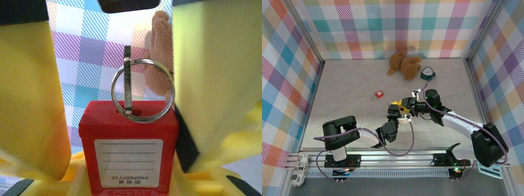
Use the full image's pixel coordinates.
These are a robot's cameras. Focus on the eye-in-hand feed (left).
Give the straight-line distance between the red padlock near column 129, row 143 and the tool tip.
1.5 inches
